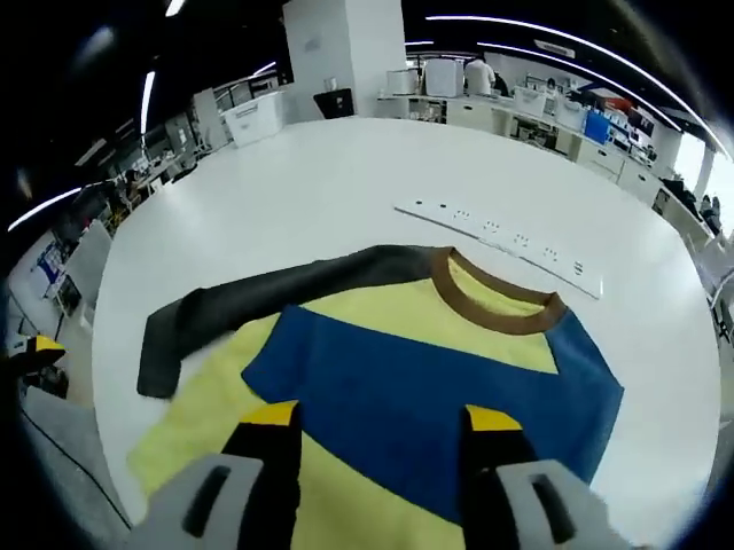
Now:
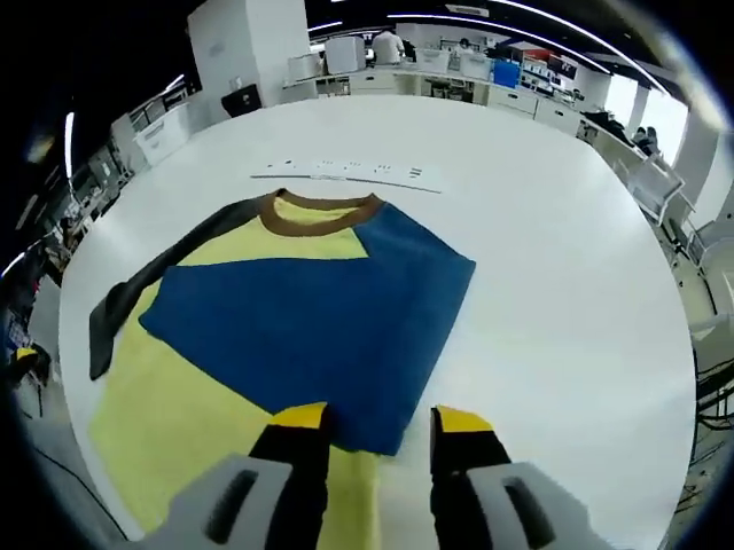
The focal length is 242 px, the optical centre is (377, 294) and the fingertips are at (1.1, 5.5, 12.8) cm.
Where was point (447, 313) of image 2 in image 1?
[604, 438]
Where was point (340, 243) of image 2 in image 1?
[532, 350]
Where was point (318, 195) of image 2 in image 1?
[497, 273]
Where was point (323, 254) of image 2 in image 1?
[517, 361]
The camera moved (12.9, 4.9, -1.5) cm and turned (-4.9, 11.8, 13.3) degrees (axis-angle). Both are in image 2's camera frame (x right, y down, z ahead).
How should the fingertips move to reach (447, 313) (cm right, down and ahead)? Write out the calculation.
Same point in image 1: (604, 438)
Lens distortion: too large to triangulate
Estimated depth ≈ 15.9 cm
Right of the camera ≈ 4.8 cm
Down from the camera ≈ 1.3 cm
Offset = (right, down, depth) − fingertips = (4.8, 1.3, 15.9) − (1.1, 5.5, 12.8) = (3.7, -4.2, 3.1) cm
Between the fingers? no
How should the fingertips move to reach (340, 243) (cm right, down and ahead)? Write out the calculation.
Same point in image 1: (532, 350)
Lens distortion: too large to triangulate
Estimated depth ≈ 20.4 cm
Right of the camera = (x − centre x) × depth / focal length = (340 − 377) × 20.4 / 242 = -3.1 cm
Down from the camera = (y − centre y) × depth / focal length = (243 − 294) × 20.4 / 242 = -4.3 cm
Offset = (right, down, depth) − fingertips = (-3.1, -4.3, 20.4) − (1.1, 5.5, 12.8) = (-4.2, -9.8, 7.6) cm
Between the fingers? no
